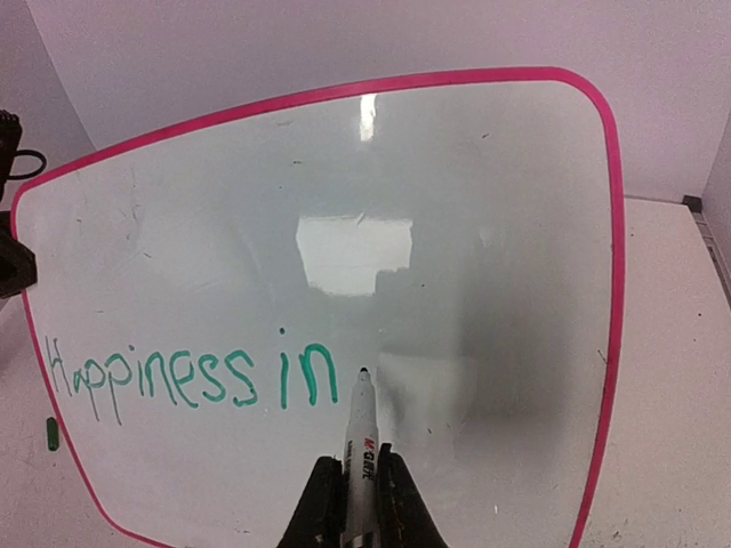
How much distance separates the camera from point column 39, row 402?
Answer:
378 millimetres
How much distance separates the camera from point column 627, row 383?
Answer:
273 millimetres
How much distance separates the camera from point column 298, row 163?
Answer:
158 millimetres
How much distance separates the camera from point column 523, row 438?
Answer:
161 millimetres
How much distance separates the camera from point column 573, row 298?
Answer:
147 millimetres
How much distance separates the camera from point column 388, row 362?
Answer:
168 millimetres
